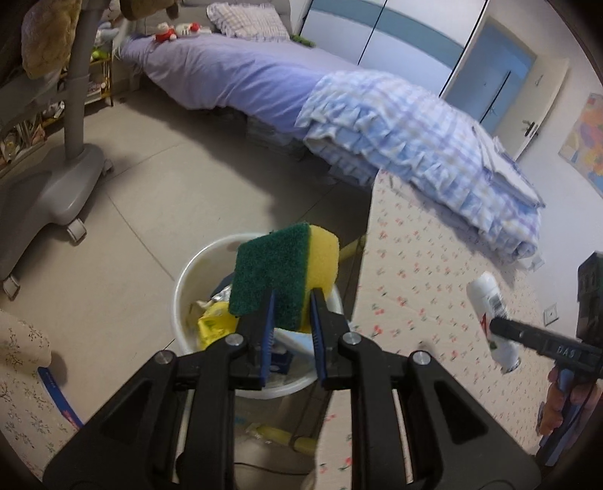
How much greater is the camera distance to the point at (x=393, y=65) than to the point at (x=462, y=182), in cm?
The gap is 126.8cm.
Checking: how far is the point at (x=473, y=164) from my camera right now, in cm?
About 38.7cm from the camera.
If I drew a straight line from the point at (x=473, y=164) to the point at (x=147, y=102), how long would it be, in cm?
They're about 152.2cm apart.
